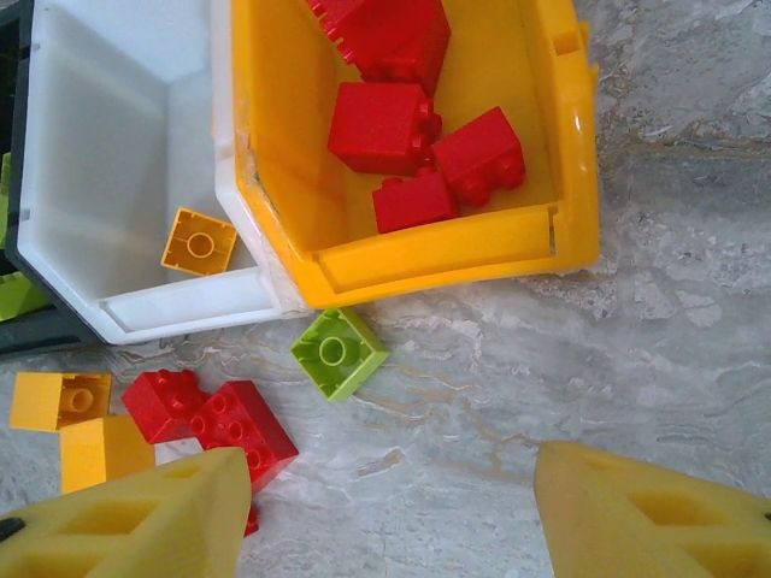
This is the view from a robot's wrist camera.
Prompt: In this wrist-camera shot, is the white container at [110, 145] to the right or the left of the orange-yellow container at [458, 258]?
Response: left

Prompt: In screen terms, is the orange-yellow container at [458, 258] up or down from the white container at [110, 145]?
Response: down

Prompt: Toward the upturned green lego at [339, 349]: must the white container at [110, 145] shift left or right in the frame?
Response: right

